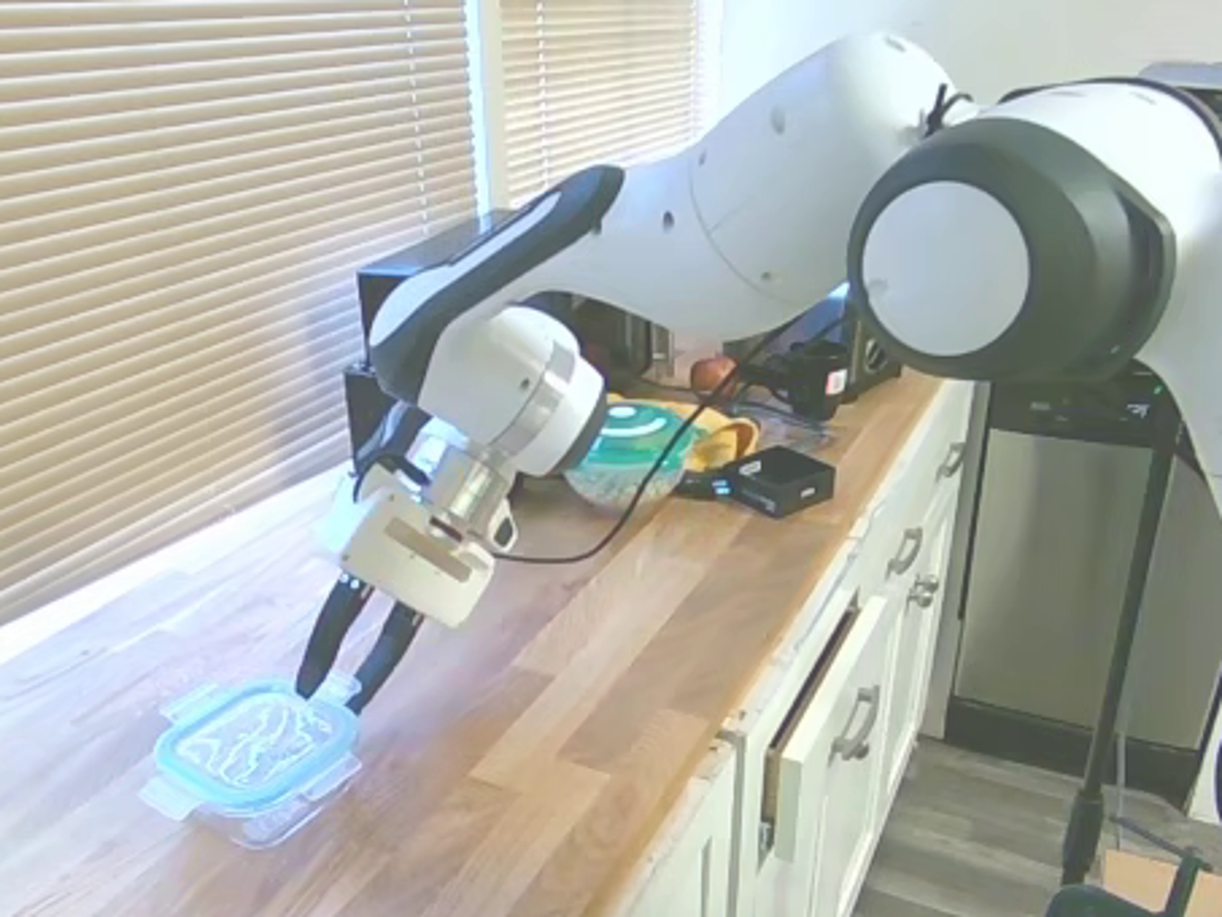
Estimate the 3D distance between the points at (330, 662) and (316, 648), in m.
0.015
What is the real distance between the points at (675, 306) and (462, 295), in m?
0.143
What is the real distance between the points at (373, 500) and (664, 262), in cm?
29.2
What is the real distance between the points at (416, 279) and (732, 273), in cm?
25.1
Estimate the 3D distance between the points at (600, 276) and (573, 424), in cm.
15.7
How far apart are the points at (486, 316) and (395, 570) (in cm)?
23.0
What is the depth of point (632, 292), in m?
0.603
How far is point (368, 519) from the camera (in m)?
0.771
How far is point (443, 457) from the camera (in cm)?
82.2
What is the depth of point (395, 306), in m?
0.725
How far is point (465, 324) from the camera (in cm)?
68.8
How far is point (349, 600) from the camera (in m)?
0.807
